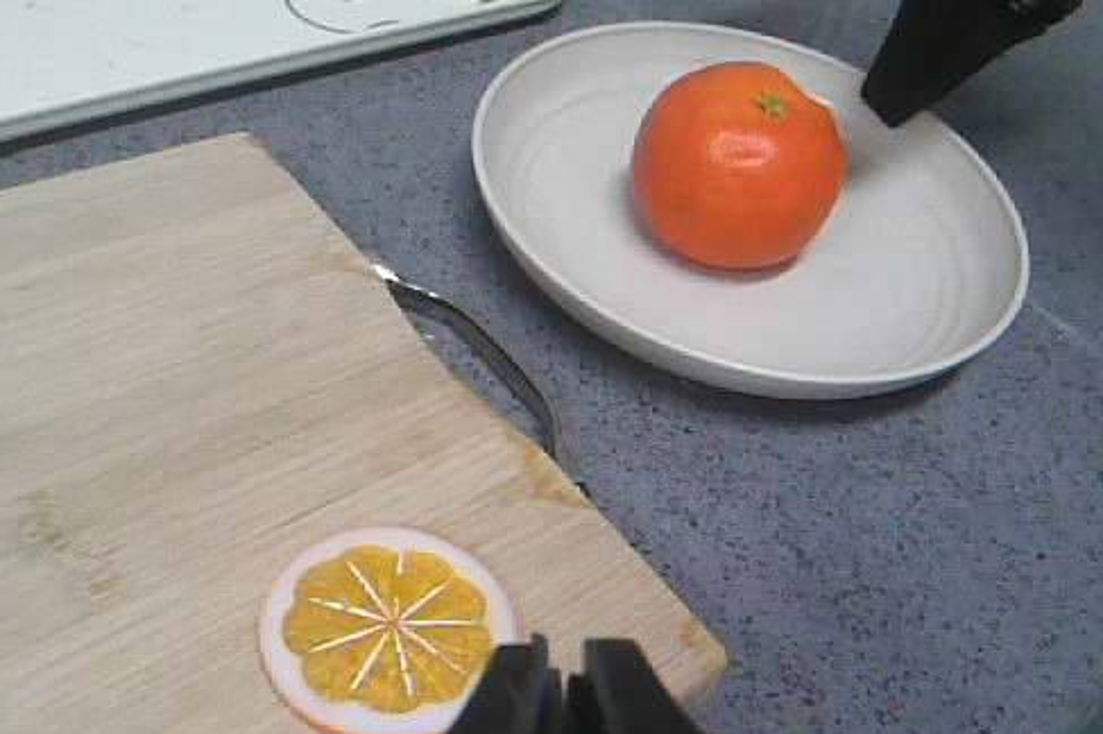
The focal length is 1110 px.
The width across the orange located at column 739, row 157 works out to 0.07 m.
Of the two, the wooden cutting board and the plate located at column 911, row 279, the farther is the plate.
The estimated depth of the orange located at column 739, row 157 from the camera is 0.36 m.
